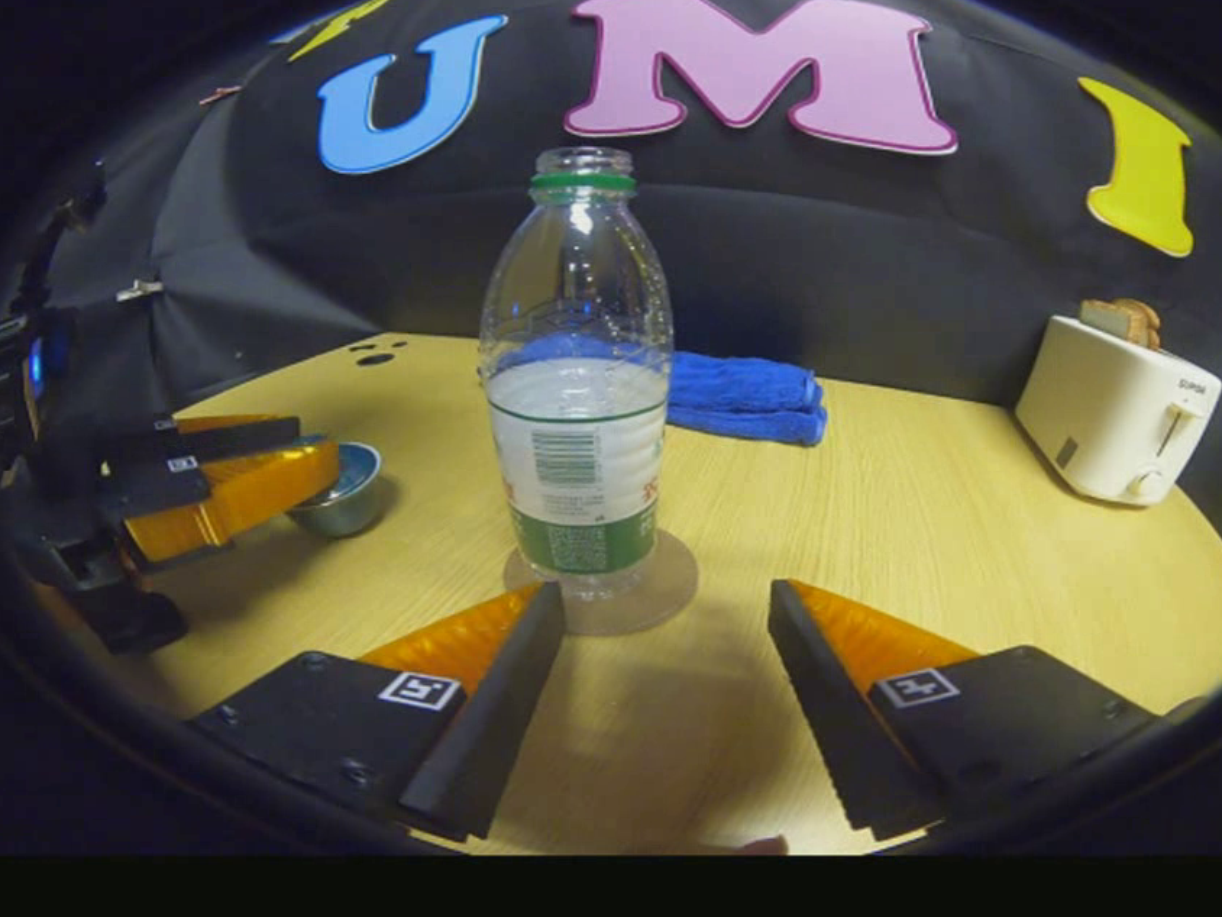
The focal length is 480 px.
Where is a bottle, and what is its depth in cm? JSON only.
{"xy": [576, 338], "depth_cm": 14.2}
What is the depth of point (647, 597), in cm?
21.3
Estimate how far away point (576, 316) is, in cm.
13.9
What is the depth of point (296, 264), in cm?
57.5
